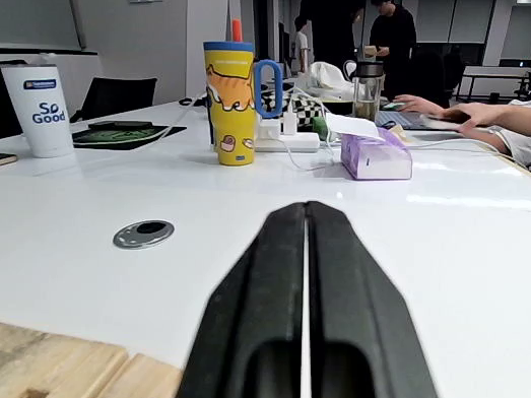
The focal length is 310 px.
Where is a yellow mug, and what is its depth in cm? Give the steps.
Location: (233, 76)
Edge pixels: (241, 42), (249, 163)
Span in the image = √((249 - 241)² + (163 - 42)²) = 121 px
Physical span ≈ 20.5 cm
Distance = focal length · physical span / span in the image = 310 · 20.5 / 121 = 52.5 cm
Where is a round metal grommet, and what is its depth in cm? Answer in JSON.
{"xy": [148, 234], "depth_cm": 32.5}
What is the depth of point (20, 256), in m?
0.289
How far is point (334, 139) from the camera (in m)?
0.723
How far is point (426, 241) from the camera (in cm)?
32.7
